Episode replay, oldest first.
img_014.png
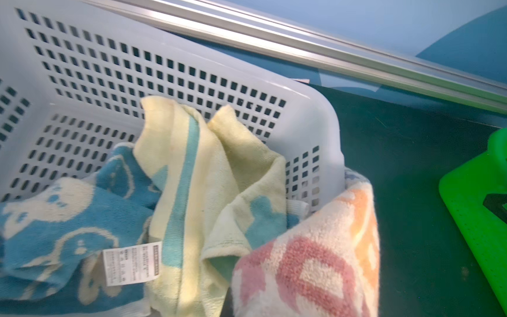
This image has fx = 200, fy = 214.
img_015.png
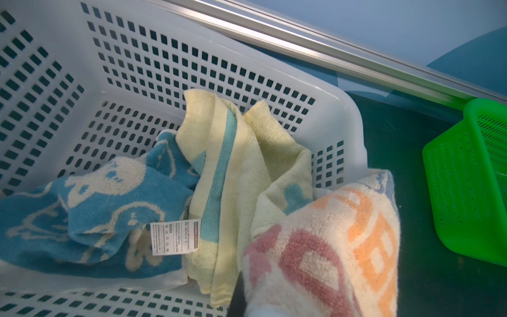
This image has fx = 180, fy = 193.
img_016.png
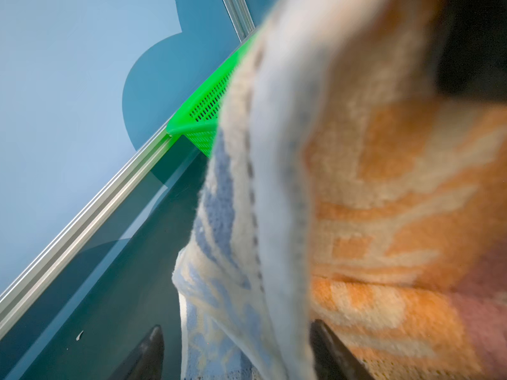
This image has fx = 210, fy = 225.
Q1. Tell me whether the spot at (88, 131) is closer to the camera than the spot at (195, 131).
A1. No.

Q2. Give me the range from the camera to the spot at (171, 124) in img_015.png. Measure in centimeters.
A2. 25 cm.

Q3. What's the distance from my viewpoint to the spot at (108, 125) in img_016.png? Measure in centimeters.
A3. 34 cm.

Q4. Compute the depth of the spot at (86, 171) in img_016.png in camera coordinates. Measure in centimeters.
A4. 31 cm.

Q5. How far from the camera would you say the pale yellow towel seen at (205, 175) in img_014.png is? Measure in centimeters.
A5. 19 cm.

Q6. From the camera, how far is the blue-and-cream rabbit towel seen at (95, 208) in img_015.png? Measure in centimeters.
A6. 14 cm.

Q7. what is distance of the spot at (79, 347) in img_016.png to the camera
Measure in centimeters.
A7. 23 cm.

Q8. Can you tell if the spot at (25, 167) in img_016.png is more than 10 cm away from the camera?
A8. Yes.

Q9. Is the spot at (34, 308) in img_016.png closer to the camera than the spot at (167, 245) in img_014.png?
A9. No.

